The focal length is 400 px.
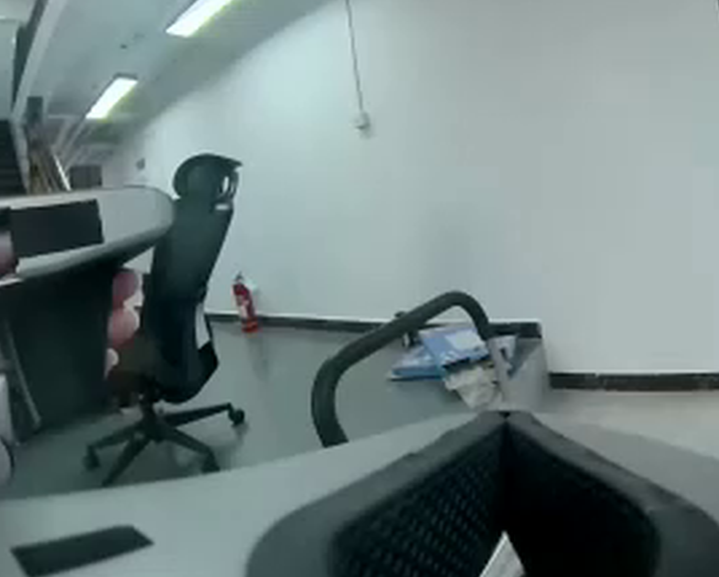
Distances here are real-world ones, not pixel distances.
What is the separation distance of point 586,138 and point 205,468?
75.57 inches

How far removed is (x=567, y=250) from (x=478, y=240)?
1.468 feet

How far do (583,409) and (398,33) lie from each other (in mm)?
2082

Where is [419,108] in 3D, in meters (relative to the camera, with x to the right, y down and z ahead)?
(0.263, -0.900, 1.929)

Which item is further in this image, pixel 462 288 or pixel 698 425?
pixel 462 288

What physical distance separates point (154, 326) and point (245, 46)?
2.239 meters

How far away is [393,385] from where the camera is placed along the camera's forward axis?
5.970 feet

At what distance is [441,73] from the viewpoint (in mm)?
1793

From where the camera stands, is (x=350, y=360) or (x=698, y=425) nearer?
(x=350, y=360)

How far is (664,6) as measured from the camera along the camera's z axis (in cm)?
103.8

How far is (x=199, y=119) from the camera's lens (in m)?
3.344

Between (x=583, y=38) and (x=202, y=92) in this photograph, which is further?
(x=202, y=92)

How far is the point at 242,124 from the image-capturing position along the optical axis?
2.942 m

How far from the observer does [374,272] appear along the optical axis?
95.46 inches

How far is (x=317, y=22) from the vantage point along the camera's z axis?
2255 mm

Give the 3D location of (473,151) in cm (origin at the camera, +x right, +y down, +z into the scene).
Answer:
(51.0, -64.3, 179.5)

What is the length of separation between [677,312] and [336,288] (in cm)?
195.9

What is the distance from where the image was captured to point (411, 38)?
1.853m

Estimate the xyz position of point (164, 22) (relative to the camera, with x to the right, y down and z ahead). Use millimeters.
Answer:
(-1654, -1915, 2864)

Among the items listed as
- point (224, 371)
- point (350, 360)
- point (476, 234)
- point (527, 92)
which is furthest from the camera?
point (224, 371)

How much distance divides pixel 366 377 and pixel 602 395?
1.108m

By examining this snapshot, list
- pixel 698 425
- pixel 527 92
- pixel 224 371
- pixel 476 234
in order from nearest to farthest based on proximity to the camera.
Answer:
pixel 698 425 → pixel 527 92 → pixel 476 234 → pixel 224 371

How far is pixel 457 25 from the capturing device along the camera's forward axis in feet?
5.464
